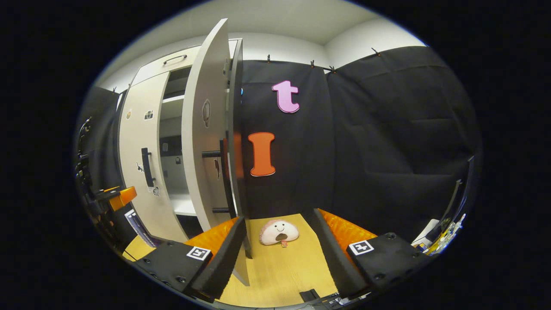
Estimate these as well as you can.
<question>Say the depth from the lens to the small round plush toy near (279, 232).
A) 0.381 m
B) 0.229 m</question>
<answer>A</answer>
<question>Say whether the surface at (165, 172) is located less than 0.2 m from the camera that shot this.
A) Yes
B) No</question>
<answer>B</answer>
